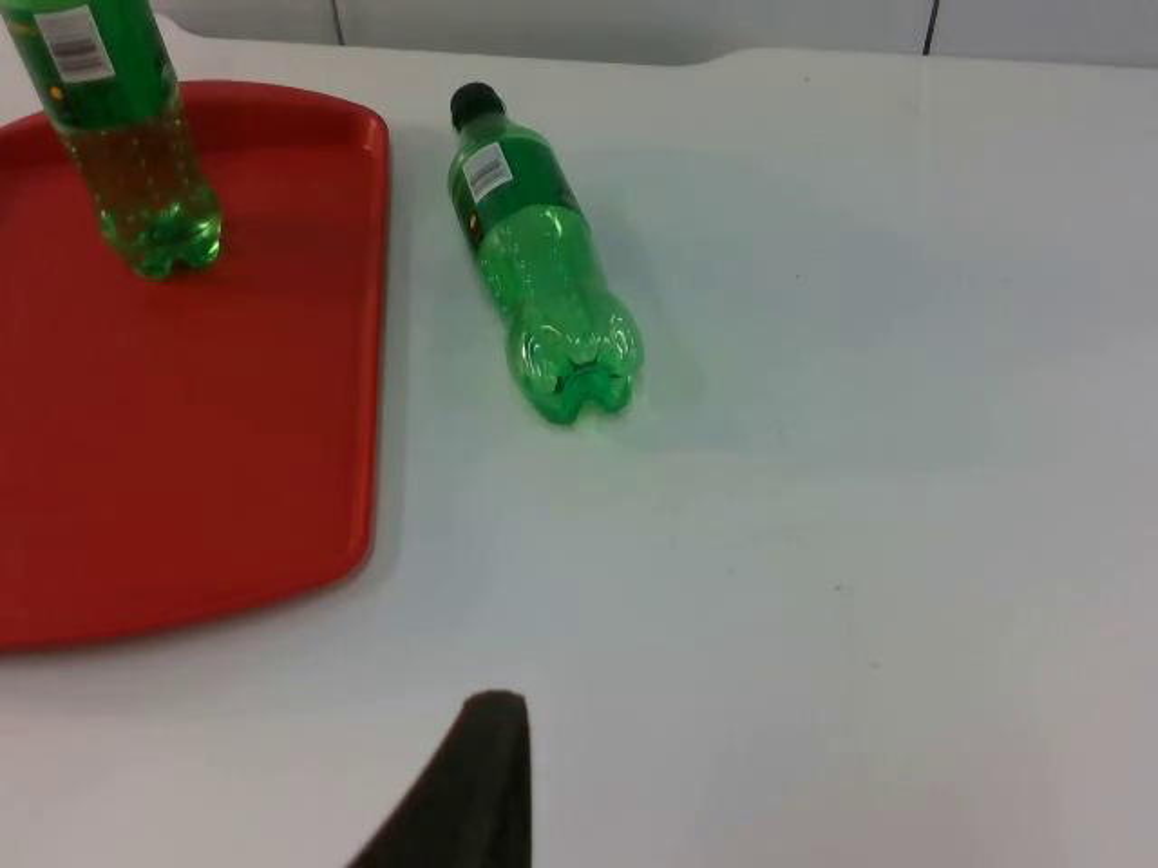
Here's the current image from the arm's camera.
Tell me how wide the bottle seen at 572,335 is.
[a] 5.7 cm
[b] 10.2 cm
a

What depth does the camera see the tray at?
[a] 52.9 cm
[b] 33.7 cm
a

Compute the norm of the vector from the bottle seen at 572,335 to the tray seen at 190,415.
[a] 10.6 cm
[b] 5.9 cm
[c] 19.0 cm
c

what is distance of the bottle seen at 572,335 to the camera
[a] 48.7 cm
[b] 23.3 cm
a

